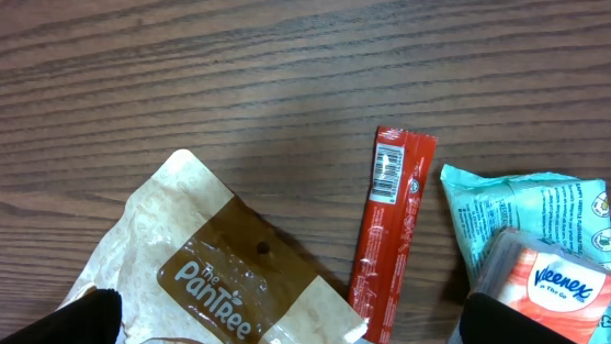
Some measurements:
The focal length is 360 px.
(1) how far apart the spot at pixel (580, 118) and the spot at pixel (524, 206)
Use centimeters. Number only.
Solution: 7.0
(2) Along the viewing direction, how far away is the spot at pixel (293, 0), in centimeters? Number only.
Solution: 20.0
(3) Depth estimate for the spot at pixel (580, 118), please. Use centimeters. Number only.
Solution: 20.4
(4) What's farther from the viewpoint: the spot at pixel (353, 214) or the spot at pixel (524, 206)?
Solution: spot at pixel (353, 214)
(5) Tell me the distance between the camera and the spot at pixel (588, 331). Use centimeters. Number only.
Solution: 16.8
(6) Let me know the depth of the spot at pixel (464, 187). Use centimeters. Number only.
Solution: 19.1
